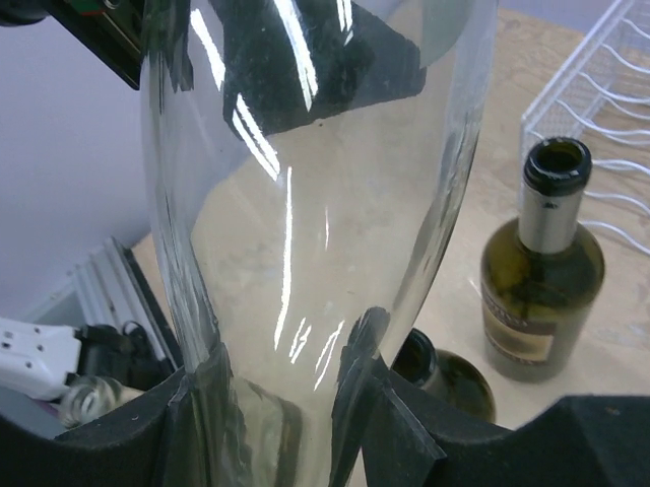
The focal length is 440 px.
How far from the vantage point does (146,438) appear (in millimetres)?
67

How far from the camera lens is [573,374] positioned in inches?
16.75

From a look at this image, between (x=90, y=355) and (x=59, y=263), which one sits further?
(x=59, y=263)

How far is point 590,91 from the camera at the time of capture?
50.4cm

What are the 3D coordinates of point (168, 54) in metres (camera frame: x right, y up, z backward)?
(-0.041, 0.050, -0.113)

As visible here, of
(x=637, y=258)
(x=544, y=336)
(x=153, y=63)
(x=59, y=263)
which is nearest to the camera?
(x=153, y=63)

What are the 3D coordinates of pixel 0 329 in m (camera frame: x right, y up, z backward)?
(-0.303, -0.080, -0.386)

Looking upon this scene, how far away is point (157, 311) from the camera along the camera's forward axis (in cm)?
61.8

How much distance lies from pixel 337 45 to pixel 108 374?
0.452m

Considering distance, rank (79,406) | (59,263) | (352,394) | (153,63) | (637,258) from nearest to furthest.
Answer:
(352,394) → (153,63) → (79,406) → (637,258) → (59,263)

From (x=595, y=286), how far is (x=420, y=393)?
0.768 ft

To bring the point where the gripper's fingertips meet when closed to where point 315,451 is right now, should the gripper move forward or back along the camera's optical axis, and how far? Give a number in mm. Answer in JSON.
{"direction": "back", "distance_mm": 61}

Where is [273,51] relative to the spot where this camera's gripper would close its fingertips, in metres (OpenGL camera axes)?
(0.000, 0.086, 0.035)

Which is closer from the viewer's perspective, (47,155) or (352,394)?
(352,394)

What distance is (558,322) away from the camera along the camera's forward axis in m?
0.293

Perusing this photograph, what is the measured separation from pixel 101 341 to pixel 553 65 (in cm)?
67.4

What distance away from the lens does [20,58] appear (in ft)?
1.643

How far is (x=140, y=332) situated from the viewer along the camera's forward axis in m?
0.601

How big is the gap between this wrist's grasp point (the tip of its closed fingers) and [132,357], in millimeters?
468

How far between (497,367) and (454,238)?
158 mm

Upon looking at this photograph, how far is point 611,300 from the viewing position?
44.8 cm

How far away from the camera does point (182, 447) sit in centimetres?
8.6

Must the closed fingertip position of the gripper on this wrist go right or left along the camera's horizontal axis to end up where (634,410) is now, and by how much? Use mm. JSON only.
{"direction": "right", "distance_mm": 37}

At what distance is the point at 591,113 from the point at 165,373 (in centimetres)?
61.7

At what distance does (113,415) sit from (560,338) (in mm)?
320

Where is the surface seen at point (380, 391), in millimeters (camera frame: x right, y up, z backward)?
(13, -34, -102)

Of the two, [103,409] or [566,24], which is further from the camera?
[566,24]
